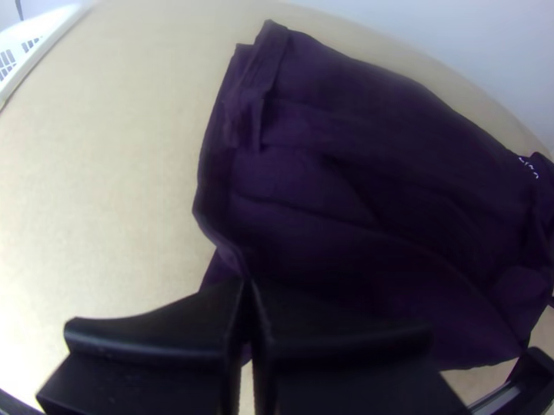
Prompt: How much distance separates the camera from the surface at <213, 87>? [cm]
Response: 19.7cm.

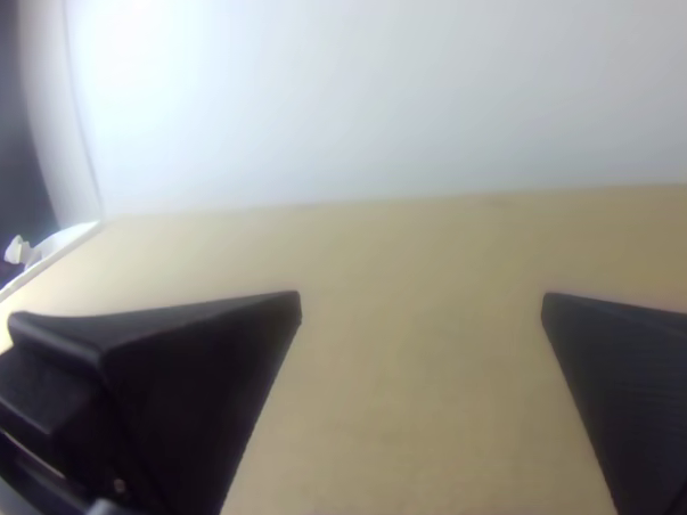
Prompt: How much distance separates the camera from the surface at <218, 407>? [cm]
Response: 7.5cm.

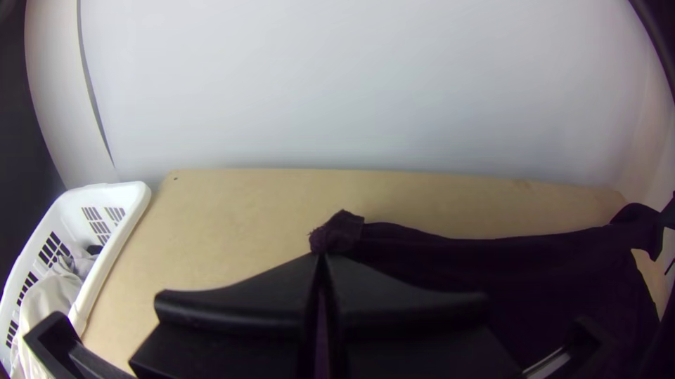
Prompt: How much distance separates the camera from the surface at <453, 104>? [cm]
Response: 35.1cm.

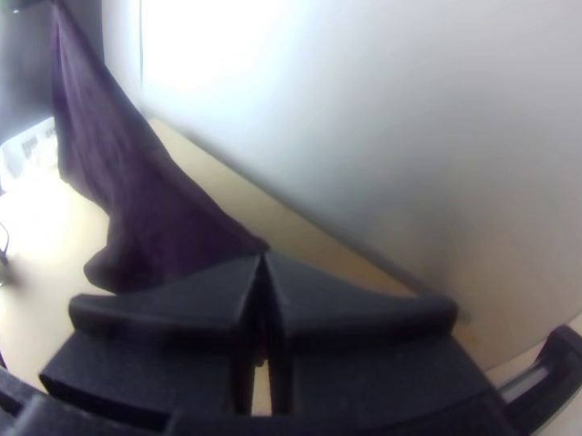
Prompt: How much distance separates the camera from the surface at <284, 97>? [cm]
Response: 64.3cm.

